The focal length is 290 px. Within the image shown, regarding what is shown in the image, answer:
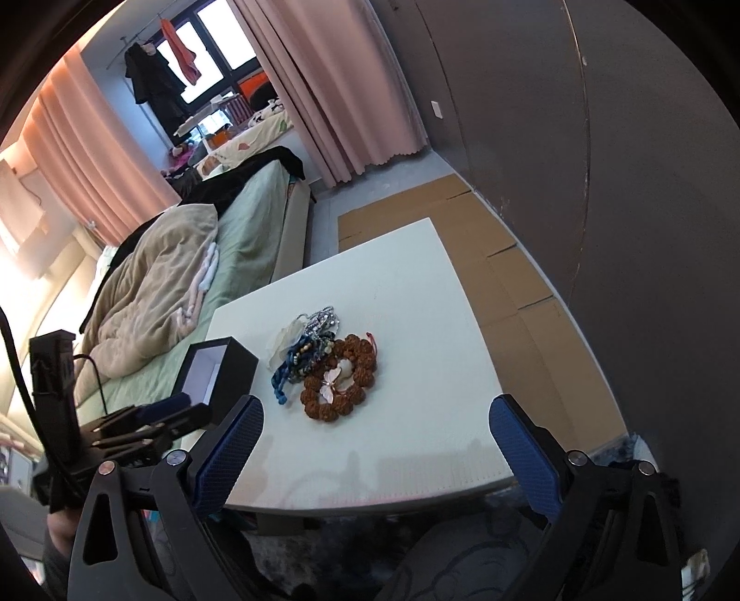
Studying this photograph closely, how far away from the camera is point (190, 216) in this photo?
743 millimetres

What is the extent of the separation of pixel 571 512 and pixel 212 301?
678 mm

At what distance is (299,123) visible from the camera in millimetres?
1307

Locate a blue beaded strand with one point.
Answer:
(290,364)

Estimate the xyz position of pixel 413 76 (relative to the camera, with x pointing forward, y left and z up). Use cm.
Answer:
(111.0, -21.0, 129.0)

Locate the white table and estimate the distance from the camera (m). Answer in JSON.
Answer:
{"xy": [416, 301], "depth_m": 0.331}

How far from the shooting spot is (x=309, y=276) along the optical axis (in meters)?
0.45

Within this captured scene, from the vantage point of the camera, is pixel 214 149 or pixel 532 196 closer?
pixel 532 196

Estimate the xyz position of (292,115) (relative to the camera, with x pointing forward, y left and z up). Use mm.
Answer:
(1264, 462, 1143)

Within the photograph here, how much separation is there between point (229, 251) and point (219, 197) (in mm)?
542

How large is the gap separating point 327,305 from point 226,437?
321 millimetres

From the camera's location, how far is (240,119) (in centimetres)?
184.6

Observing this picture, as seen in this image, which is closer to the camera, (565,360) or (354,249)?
(354,249)

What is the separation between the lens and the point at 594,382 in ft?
1.79

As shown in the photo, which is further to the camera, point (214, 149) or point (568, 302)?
point (214, 149)

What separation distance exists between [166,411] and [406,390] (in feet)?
0.76

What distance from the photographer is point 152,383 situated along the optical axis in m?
0.47

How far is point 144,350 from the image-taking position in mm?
479

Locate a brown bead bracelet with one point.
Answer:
[340,381]

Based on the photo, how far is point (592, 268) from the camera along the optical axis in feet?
1.64

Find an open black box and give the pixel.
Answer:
(216, 375)
